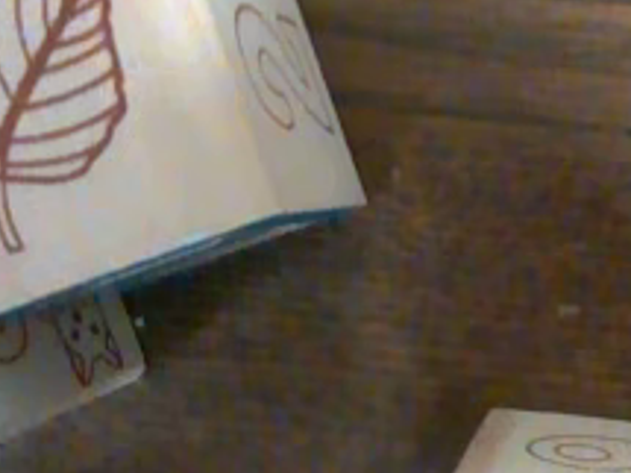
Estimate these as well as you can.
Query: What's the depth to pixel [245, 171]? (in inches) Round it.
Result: Looks like 3 in.
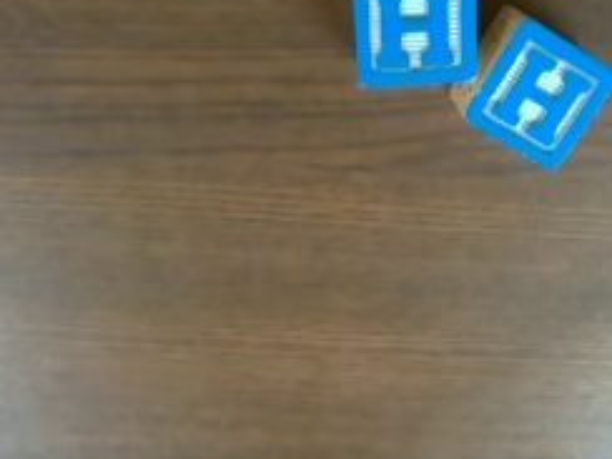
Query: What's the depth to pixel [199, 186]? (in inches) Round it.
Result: Looks like 10 in.
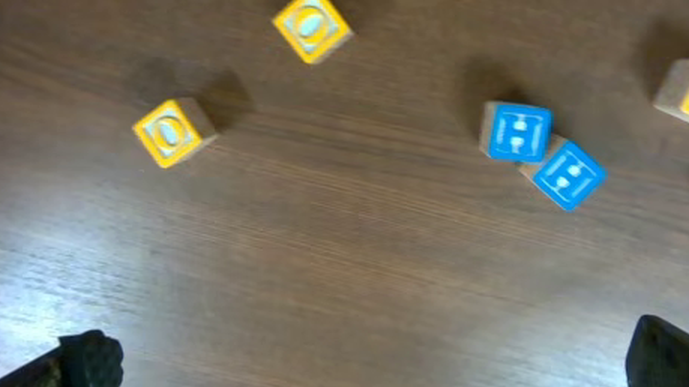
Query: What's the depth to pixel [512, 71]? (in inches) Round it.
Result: Looks like 11 in.
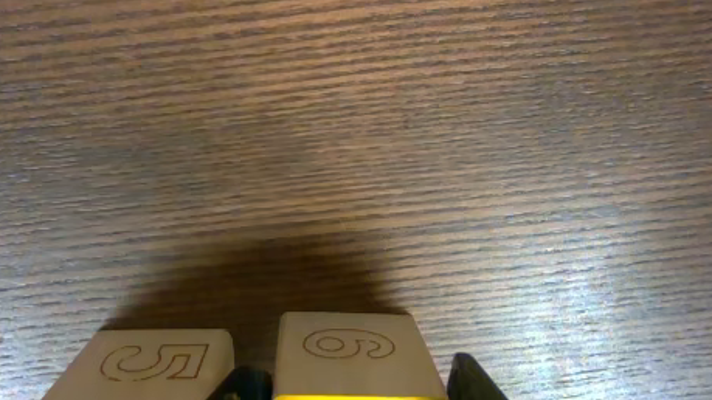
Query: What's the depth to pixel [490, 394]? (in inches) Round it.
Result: Looks like 3 in.
